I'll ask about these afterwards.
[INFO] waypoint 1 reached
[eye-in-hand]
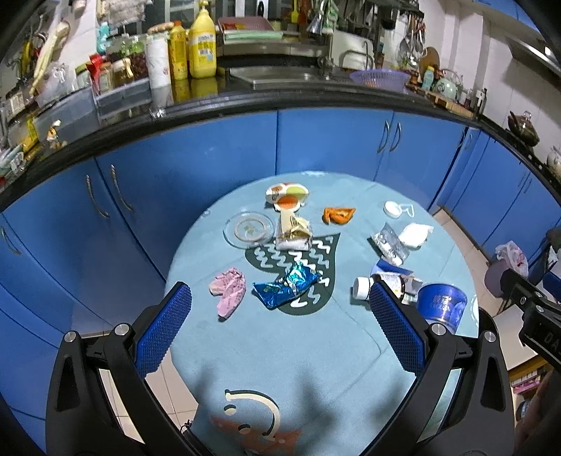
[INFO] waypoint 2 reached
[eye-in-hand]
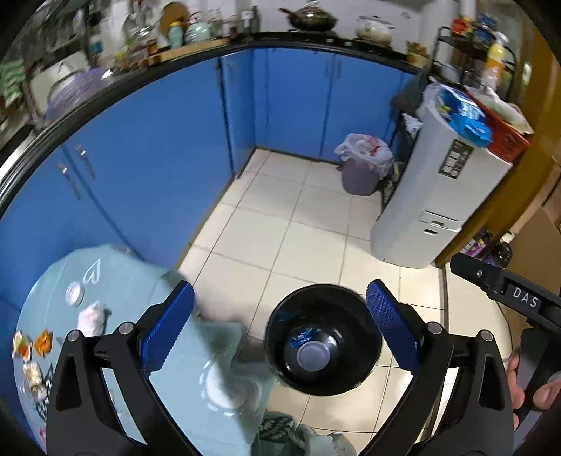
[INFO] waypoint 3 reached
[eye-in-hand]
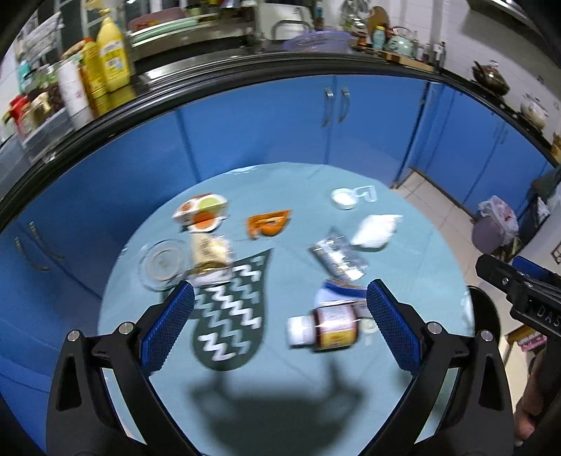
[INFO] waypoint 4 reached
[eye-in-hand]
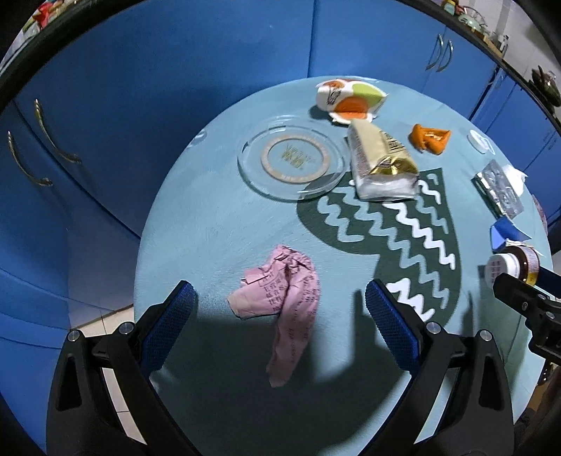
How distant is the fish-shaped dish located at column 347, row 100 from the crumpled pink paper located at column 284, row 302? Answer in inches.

7.3 inches.

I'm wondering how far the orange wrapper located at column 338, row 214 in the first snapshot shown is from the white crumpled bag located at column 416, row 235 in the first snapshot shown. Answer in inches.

6.0 inches.

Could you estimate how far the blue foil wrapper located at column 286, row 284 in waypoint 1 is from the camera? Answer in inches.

10.8 inches.

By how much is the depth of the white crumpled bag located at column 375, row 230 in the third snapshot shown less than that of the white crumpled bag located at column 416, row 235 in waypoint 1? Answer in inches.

2.5 inches.

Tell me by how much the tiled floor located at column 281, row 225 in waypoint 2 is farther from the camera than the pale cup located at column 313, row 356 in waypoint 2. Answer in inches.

23.0 inches.

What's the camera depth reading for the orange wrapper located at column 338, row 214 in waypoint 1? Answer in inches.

15.3 inches.

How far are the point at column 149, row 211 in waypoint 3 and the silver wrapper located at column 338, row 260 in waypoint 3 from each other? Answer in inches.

13.7 inches.

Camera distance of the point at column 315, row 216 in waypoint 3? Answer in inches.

12.8 inches.

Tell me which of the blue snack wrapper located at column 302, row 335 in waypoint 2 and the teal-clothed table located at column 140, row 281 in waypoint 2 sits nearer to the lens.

The teal-clothed table.

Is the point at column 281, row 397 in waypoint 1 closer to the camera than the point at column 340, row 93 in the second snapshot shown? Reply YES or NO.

YES.

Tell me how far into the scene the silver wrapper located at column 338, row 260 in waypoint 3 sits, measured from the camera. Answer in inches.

10.7 inches.

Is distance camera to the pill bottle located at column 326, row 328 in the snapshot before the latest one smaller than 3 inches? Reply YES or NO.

NO.

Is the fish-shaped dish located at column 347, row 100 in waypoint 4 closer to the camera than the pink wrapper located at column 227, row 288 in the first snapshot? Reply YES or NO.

YES.

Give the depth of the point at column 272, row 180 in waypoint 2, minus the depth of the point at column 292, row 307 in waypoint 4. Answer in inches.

46.5 inches.

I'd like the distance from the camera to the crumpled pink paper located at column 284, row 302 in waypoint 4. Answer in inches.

4.0 inches.

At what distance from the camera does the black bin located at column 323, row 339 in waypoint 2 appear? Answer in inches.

20.4 inches.

